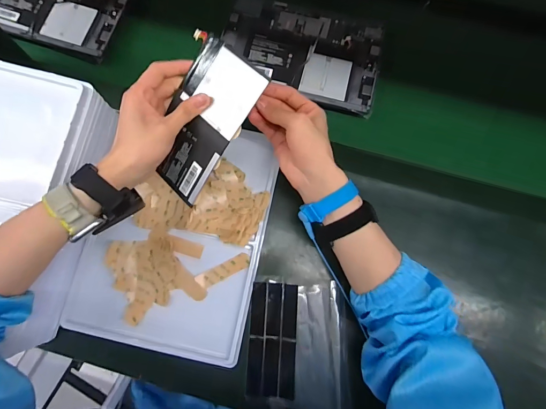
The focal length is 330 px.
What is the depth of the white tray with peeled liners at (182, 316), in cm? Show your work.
Edge pixels: (245, 130), (191, 360)
Actual span ≈ 33.4 cm
Apparent span = √((245 - 191)² + (360 - 130)²) = 236 px
Depth = focal length · actual span / apparent span = 330 · 33.4 / 236 = 46.7 cm
